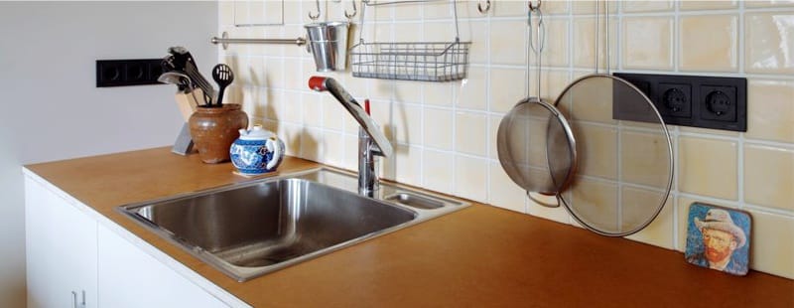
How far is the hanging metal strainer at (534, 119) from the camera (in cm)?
122.4
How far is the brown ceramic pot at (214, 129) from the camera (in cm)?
178.0
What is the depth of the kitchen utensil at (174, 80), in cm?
184.3
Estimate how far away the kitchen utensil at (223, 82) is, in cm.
185.4
